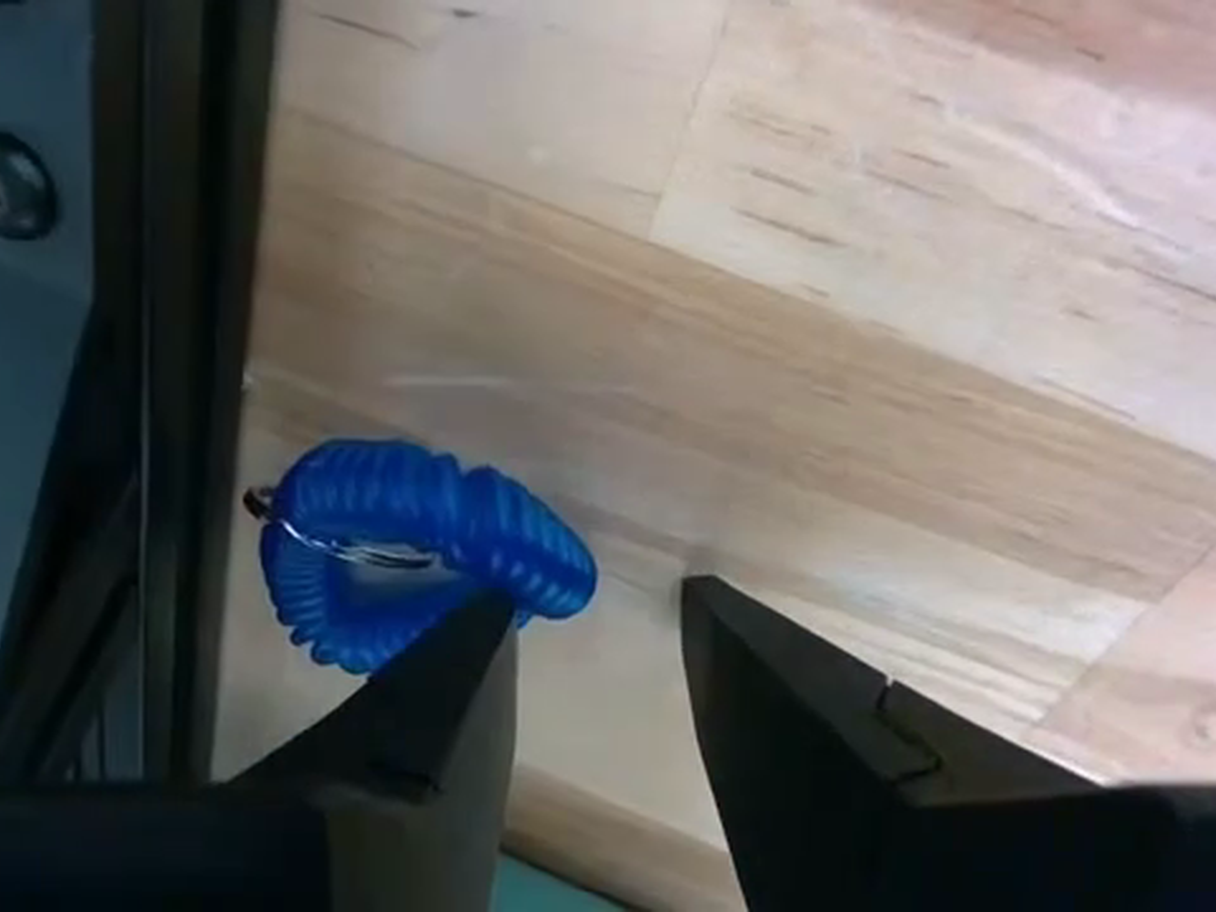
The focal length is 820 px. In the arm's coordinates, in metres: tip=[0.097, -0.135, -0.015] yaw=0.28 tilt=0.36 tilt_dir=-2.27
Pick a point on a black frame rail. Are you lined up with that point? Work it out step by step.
Black frame rail: at (173, 381)
Where the gripper would land: (613, 596)
Offset right in the picture ≈ -0.051 m
Offset up in the picture ≈ 0.032 m
Picture right, in the arm's axes = (cos(yaw), sin(yaw)) = (cos(0.28), sin(0.28)) = (0.961, 0.276)
Picture up, in the arm's axes = (-sin(yaw), cos(yaw)) = (-0.276, 0.961)
Move = offset right × picture right + offset up × picture up = -0.051 × (0.961, 0.276) + 0.032 × (-0.276, 0.961) = (-0.058, 0.017) m
New position = tip + move = (0.097, -0.135) + (-0.058, 0.017) = (0.039, -0.118) m
Length of the move = √((-0.058)² + 0.017²) = 0.060 m
Lined up (within 0.02 m)? 0.060 ≥ 0.02, so no
